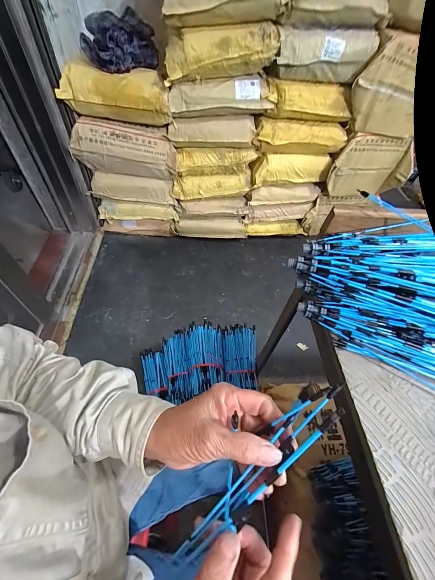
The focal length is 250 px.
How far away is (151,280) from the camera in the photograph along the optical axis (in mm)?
1320

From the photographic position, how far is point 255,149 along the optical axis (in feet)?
3.887

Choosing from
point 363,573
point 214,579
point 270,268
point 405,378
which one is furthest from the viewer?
point 270,268

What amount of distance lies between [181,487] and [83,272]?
3.806ft

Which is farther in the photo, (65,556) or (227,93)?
(227,93)

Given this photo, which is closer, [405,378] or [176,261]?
[405,378]

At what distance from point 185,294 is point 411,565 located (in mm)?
1132

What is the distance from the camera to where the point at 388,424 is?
0.985 ft

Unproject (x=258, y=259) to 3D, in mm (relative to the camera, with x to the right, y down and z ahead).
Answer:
(241, -179, 1490)

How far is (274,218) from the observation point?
146.1 centimetres

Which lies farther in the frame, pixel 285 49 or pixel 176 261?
pixel 176 261

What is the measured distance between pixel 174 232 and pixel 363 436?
135.1 centimetres

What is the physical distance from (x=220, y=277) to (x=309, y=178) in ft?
2.250

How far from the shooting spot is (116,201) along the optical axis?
131.0cm

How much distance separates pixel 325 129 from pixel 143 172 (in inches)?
33.84

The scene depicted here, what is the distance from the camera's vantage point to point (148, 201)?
4.337ft

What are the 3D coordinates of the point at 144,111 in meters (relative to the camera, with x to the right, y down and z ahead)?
(-0.296, -0.721, 1.023)

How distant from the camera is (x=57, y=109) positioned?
3.266 ft

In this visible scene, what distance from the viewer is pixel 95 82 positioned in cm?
95.9

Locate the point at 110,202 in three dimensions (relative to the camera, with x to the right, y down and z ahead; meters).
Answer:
(-0.551, -0.451, 1.305)

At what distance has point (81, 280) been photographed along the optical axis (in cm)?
126.1

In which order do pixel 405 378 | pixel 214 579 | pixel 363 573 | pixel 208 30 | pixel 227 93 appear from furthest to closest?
pixel 227 93
pixel 208 30
pixel 363 573
pixel 405 378
pixel 214 579

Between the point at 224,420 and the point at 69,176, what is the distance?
1.398 m
